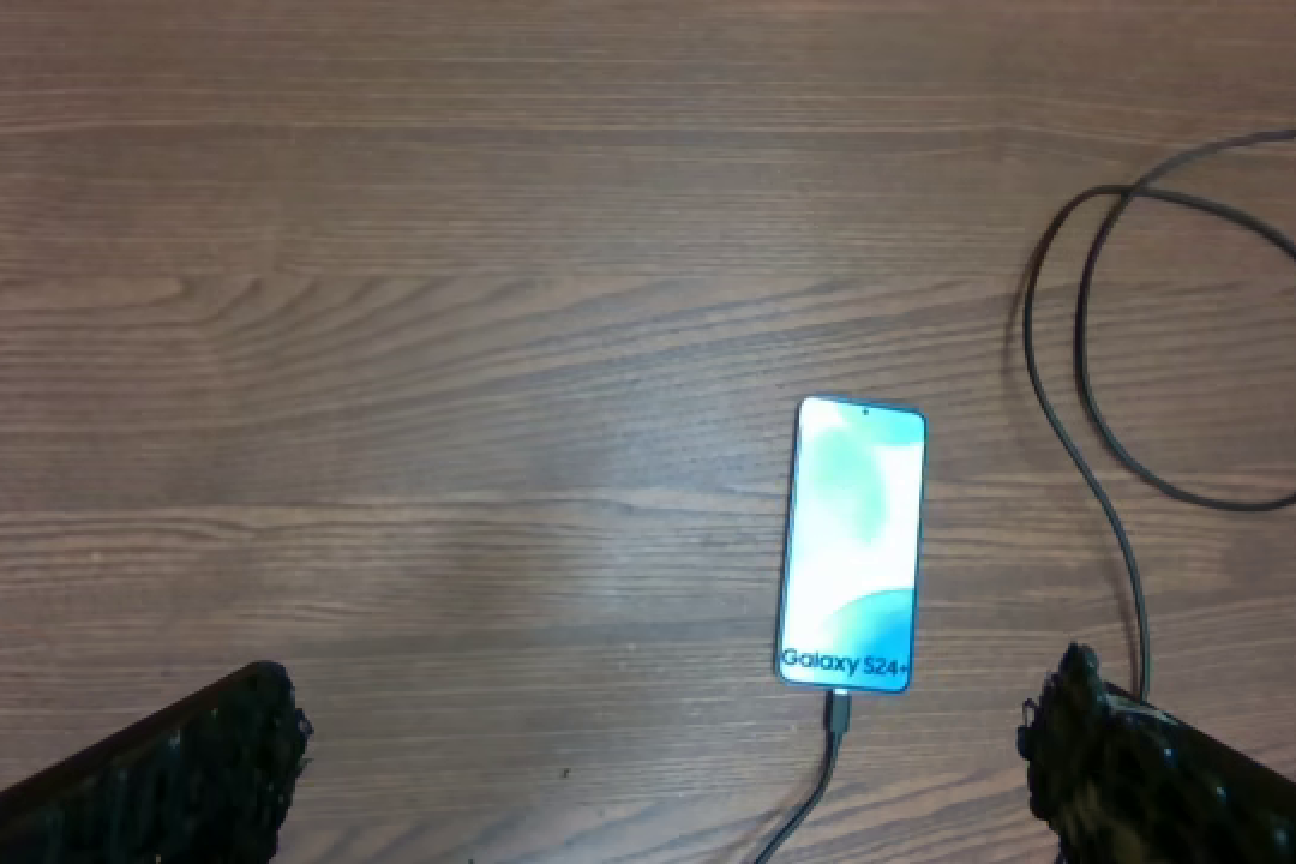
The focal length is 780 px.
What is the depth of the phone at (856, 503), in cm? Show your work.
Physical span ≈ 15.6 cm
Endpoints: (842, 686), (864, 404)
Span in pixels = √((864 − 842)² + (686 − 404)²) = 283 px
Depth = focal length × physical span / span in pixels = 780 × 15.6 / 283 = 43.0 cm
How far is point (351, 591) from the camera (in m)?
0.401
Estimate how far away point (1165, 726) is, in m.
0.077
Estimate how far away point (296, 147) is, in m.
0.434
